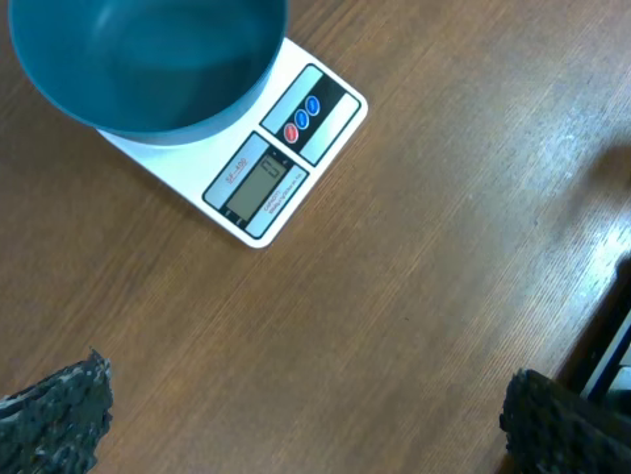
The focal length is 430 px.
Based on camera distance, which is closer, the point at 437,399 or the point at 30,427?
the point at 30,427

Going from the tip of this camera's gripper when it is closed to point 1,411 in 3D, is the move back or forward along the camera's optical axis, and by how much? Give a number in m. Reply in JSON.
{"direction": "back", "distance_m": 0.026}

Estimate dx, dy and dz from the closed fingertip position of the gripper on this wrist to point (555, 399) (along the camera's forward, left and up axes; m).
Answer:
(-0.014, -0.047, 0.003)

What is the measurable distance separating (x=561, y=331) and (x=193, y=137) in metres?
0.322

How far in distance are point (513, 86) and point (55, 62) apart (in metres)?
0.359

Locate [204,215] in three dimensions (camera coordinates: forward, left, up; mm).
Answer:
(345, 90, 18)

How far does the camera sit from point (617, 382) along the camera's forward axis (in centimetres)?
31.9

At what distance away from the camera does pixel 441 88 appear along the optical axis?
1.220 feet

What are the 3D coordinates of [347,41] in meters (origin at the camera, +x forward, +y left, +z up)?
(0.374, -0.028, 0.171)

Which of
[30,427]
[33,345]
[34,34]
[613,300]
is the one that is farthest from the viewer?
[613,300]

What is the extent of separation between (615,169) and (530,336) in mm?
167

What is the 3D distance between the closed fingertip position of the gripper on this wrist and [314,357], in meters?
0.246

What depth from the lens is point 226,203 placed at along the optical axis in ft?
1.076

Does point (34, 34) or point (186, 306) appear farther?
point (186, 306)

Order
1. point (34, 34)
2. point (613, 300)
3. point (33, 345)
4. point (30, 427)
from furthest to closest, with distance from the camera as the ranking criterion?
point (613, 300) > point (33, 345) > point (34, 34) > point (30, 427)

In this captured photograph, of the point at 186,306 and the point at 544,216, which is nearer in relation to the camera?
the point at 186,306

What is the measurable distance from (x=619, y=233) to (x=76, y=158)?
460 millimetres

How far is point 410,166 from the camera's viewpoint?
360 millimetres

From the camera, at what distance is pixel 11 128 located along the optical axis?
349 millimetres

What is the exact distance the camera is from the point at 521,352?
1.124 ft

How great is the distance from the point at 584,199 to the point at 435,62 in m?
0.174

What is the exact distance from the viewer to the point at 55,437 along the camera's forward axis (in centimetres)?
7.6

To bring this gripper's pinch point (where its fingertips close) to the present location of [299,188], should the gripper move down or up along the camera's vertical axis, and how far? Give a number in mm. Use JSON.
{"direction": "up", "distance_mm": 72}

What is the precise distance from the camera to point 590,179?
367mm

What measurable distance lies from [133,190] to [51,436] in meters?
0.298

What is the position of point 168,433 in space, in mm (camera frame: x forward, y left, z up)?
(320, 111, -148)

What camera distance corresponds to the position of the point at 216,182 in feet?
1.077
